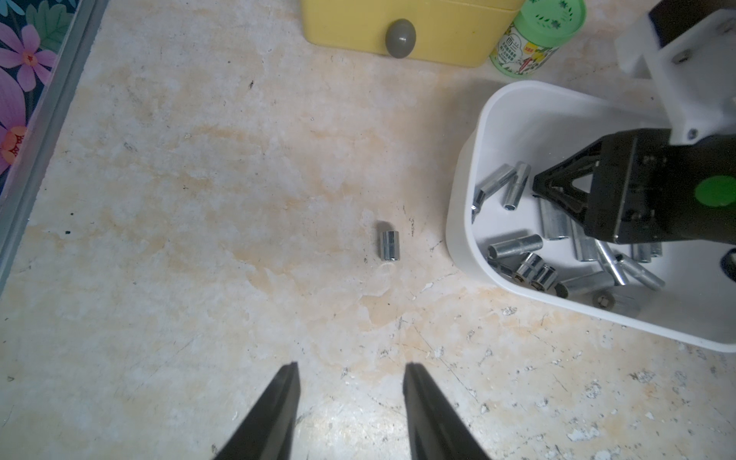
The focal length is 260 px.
If columns are counted from the image's left edge, is the slim chrome socket at (517, 186)'s column number minus the small shiny socket at (389, 237)'s positive or negative?
(1) positive
(2) negative

1

Which of left or right would make the claim 'the slim chrome socket at (517, 186) isn't on the gripper's ___' a lie, judging by the camera view?
(1) left
(2) right

2

